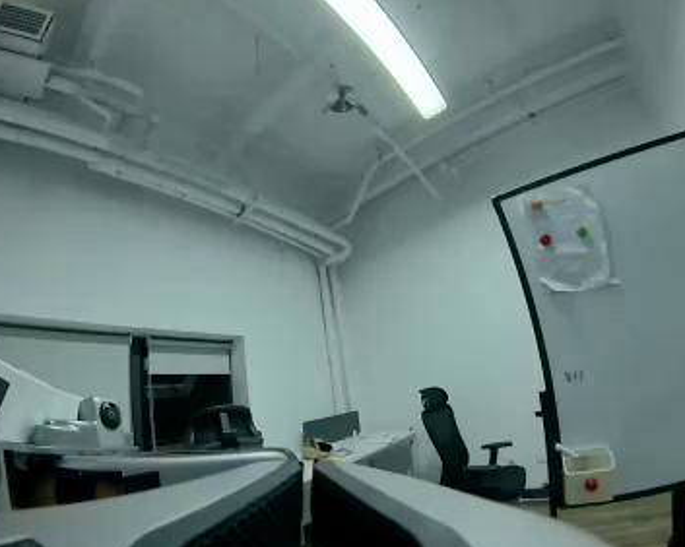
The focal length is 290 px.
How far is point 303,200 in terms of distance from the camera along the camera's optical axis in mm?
3506

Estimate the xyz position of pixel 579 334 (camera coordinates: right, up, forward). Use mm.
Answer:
(626, -138, 659)

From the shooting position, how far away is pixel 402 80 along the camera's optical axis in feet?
5.57

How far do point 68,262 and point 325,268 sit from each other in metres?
2.62

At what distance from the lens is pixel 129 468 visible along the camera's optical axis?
0.08 m

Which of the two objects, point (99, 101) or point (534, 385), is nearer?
point (99, 101)

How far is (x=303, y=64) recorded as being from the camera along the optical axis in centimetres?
208.5

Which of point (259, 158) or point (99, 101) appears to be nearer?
point (99, 101)

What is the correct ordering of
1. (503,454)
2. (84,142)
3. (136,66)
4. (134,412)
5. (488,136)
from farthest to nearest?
(488,136) → (503,454) → (136,66) → (134,412) → (84,142)

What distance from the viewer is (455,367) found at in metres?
2.62

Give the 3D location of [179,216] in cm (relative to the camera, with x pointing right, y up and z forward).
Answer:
(-135.8, 51.8, 227.7)

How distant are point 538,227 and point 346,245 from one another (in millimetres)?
2681

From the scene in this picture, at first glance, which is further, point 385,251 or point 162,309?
point 385,251

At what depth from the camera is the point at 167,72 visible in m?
1.90

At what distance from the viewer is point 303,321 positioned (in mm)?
3033

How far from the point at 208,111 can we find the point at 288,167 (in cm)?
103.7

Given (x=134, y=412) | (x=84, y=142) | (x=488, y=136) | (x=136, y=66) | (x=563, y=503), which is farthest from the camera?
(x=488, y=136)

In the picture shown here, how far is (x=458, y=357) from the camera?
2.63 m

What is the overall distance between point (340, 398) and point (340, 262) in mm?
1635

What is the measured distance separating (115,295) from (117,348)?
14.29 inches

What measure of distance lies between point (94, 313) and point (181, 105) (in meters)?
1.84

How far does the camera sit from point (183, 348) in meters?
2.02

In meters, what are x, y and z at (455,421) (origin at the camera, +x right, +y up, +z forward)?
(0.903, -1.129, 2.054)
